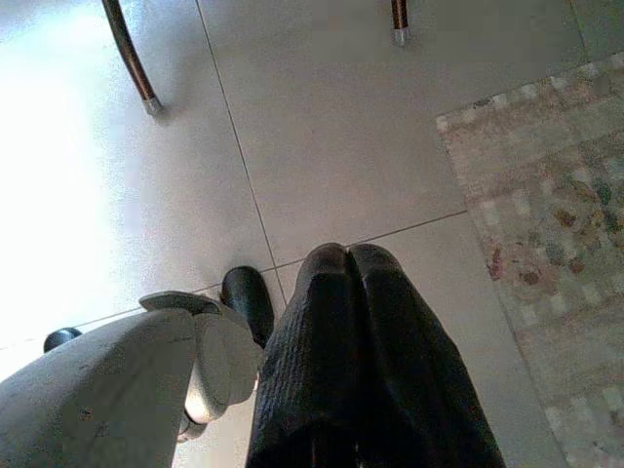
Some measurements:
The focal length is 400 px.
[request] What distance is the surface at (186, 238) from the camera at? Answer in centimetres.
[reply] Close to 65.6 centimetres.
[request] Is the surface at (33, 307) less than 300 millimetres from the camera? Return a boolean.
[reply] False
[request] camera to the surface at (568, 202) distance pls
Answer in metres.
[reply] Its depth is about 0.671 metres.
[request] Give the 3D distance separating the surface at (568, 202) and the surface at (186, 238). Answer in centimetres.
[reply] Roughly 65.1 centimetres in a straight line.
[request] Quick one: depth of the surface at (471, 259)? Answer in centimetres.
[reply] It's roughly 66.7 centimetres from the lens.
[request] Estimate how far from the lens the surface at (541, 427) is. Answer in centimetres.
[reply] I'd say 66.2 centimetres.
